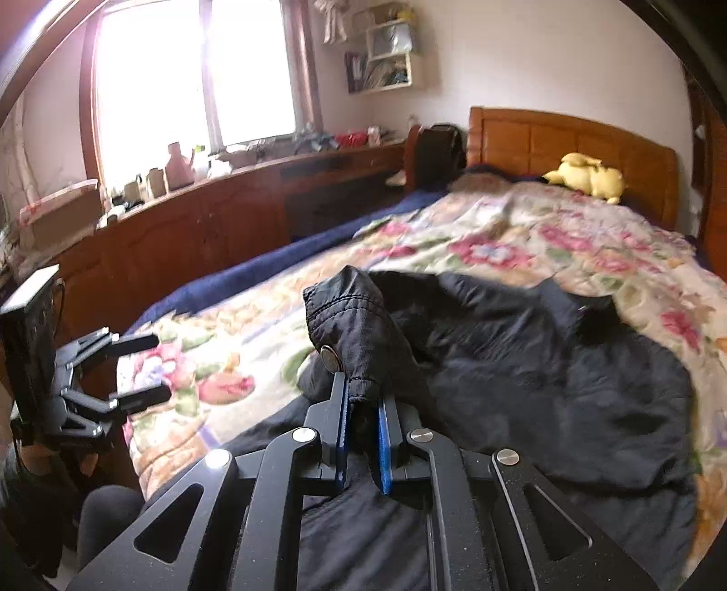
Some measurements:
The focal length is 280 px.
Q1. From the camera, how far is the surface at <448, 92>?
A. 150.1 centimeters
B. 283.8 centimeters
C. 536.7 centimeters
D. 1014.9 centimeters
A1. A

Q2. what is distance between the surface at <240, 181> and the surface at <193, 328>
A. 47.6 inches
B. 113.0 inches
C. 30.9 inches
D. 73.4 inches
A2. C

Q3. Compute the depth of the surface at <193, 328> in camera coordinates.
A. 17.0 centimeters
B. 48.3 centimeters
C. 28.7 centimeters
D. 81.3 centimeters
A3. B

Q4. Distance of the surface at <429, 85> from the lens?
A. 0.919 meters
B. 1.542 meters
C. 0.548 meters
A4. B

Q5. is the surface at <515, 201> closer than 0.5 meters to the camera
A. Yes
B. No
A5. B

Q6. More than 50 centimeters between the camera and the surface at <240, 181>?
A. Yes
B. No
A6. A

